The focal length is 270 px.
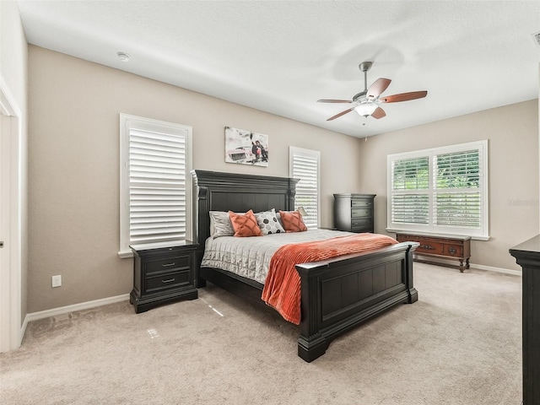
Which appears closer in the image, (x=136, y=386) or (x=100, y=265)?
(x=136, y=386)

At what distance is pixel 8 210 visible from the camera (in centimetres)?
220

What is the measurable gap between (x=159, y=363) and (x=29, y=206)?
2173 millimetres

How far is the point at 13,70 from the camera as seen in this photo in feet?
7.09

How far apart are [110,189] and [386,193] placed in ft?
18.1

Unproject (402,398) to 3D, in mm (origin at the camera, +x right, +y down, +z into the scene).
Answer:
(820, 1219, 1684)

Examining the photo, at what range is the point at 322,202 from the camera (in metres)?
5.91

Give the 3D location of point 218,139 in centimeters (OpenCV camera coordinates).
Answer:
(-82, -100, 429)

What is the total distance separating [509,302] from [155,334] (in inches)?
158

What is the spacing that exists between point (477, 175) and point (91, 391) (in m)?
6.06

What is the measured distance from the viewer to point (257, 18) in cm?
247

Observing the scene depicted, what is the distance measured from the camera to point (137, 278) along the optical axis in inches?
125

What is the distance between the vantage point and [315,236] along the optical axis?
138 inches

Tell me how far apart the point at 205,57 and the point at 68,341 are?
315cm

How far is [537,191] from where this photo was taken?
4258 millimetres

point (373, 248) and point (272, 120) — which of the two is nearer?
point (373, 248)

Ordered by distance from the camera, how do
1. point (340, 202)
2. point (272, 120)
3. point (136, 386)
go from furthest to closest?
point (340, 202) > point (272, 120) > point (136, 386)

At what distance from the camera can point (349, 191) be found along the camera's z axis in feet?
21.4

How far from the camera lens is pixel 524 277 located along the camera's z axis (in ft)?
3.83

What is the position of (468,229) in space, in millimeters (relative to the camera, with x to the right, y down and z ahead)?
(3672, 507, 5008)

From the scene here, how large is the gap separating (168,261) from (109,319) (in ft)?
2.64

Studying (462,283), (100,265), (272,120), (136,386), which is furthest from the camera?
(272,120)
